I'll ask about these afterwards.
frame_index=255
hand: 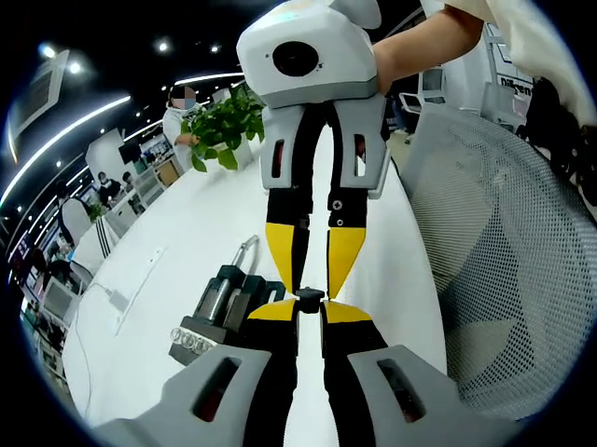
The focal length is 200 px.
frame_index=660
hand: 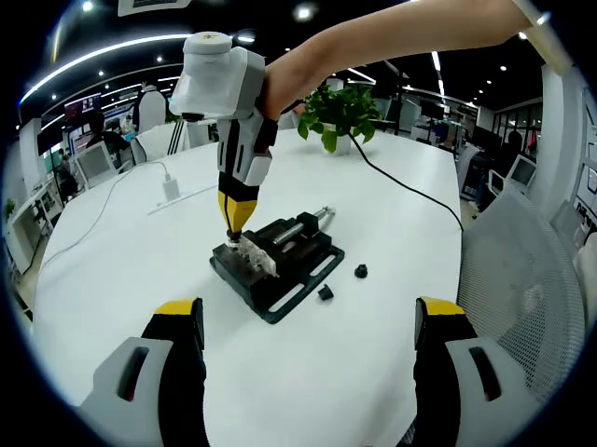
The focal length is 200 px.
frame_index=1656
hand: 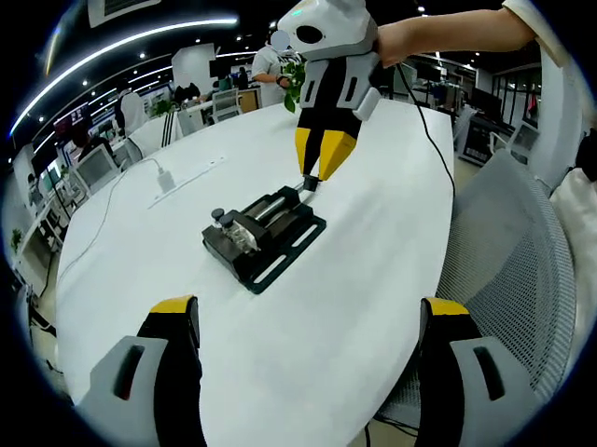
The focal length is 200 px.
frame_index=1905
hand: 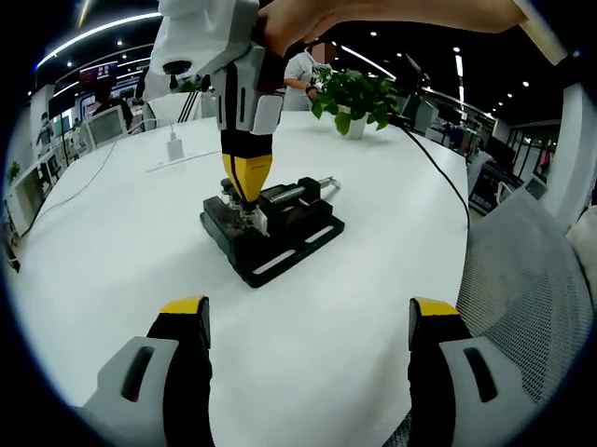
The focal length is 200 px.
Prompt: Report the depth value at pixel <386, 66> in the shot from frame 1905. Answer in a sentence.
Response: That's 424.7 centimeters.

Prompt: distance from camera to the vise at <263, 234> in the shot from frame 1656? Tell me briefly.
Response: Depth: 23.5 centimeters.

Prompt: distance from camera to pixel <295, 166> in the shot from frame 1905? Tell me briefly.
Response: Maybe 42.2 centimeters.

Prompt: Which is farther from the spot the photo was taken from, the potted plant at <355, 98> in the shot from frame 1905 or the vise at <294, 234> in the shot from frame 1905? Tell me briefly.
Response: Probably the potted plant.

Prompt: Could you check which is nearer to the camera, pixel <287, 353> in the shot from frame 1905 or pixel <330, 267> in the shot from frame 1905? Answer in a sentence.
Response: It looks like pixel <287, 353> in the shot from frame 1905 is nearer.

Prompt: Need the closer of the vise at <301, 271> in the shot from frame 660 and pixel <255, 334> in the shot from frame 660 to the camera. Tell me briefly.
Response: Pixel <255, 334> in the shot from frame 660.

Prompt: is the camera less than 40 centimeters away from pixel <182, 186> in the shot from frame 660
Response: No.

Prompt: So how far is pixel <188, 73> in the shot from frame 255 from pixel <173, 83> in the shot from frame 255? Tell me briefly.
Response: Close to 52.6 centimeters.

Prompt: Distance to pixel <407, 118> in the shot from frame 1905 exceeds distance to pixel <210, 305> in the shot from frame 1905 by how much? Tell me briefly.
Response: 146.7 centimeters.

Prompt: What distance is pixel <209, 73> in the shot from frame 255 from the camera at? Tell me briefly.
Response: Roughly 396.3 centimeters from the viewpoint.

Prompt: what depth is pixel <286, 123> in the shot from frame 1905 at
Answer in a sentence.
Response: The camera is 85.2 centimeters from pixel <286, 123> in the shot from frame 1905.

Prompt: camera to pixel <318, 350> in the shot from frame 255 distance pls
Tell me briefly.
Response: Maybe 17.0 centimeters.

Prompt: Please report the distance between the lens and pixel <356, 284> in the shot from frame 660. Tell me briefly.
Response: 24.4 centimeters from the camera.

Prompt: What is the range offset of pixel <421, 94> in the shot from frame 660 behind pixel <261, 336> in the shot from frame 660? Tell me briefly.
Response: 414.0 centimeters behind.

